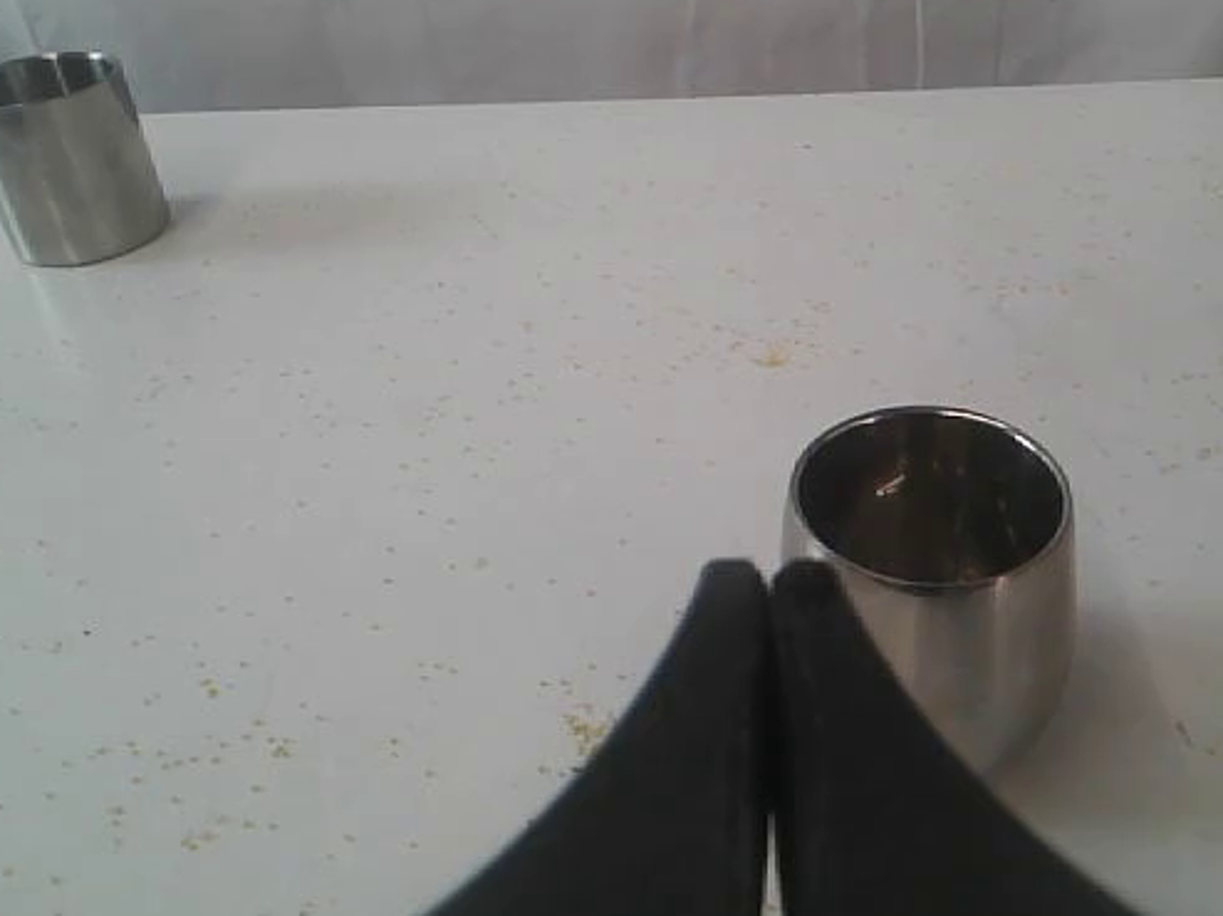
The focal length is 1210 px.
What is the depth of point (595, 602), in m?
0.363
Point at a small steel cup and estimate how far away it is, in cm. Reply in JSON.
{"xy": [939, 513], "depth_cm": 32.9}
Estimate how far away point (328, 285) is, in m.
0.538
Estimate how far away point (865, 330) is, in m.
0.488
